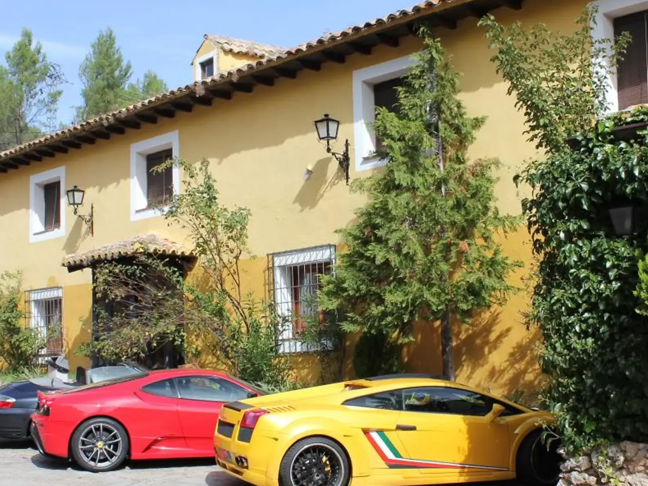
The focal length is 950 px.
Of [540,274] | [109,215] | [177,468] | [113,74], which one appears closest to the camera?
[540,274]

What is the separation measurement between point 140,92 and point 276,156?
2740 cm

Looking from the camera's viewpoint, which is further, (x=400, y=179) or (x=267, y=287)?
(x=267, y=287)

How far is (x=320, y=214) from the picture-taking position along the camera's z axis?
49.1 ft

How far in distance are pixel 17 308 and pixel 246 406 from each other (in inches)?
536

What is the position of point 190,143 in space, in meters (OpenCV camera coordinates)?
(-2.44, -1.82, 17.69)

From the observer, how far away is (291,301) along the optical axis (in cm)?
1551

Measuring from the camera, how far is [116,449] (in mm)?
11198

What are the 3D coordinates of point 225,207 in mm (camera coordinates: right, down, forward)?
(-1693, -615, 16543)

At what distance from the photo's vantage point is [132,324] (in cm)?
1577

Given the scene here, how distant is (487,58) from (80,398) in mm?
6798

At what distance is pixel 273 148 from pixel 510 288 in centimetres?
552

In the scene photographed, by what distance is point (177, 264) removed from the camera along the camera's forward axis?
1708 cm

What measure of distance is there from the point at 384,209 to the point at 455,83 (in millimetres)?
1984

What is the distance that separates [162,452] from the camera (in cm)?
1134

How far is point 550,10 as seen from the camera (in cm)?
1222

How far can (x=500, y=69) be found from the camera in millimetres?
10469

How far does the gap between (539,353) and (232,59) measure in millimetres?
11625

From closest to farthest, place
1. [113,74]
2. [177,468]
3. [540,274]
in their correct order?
[540,274], [177,468], [113,74]

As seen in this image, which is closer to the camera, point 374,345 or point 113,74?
point 374,345

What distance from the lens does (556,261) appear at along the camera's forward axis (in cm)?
871

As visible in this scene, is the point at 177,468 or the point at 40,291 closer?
the point at 177,468

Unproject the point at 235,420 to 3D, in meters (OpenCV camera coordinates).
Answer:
(-0.88, 1.76, 9.41)
